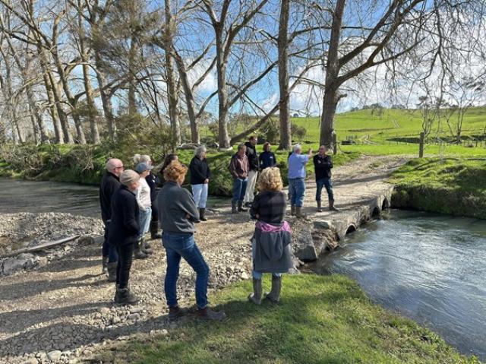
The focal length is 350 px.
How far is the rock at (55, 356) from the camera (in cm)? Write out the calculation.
Endpoints: (47, 355), (61, 355)
Physical span ≈ 17.2 cm
Span in pixels = 61 - 47 = 14 px
Distance from the camera = focal length × physical span / span in pixels = 350 × 17.2 / 14 = 430.0 cm
